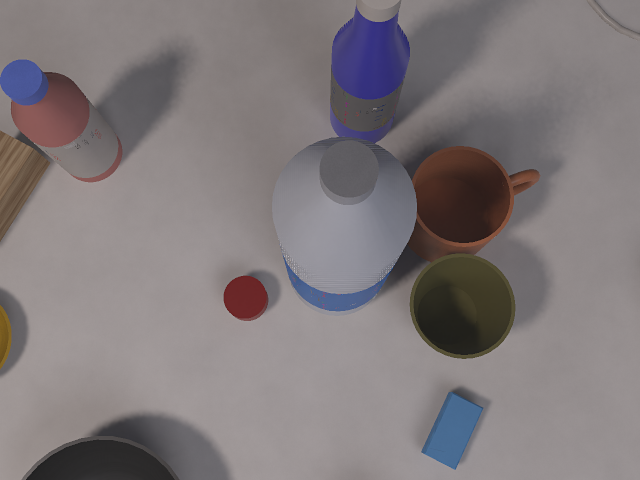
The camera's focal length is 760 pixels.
In this picture, how far from the camera is the bottle at pixel 61,121?
1. 0.267m
2. 0.579m
-> 2
Say how far the bottle at pixel 61,121 is from the spot at pixel 395,386.
1. 0.353m
2. 0.228m
-> 1
Depth of the block at pixel 452,430 from the viewer?
1. 0.642m
2. 1.089m
-> 1
What's the camera's distance to the cup at pixel 462,306?
1. 0.209m
2. 0.678m
3. 0.377m
-> 2
Identify the one closer to the camera: the spot at pixel 301,118 or the spot at pixel 387,192.
1. the spot at pixel 387,192
2. the spot at pixel 301,118
-> 1
Looking at this photo, is the spot at pixel 76,137 farther from the camera than the spot at pixel 423,191?
1. Yes
2. No
-> 2
Compute the depth of the spot at pixel 395,386 in camera coordinates.
1. 0.669m
2. 0.330m
-> 1
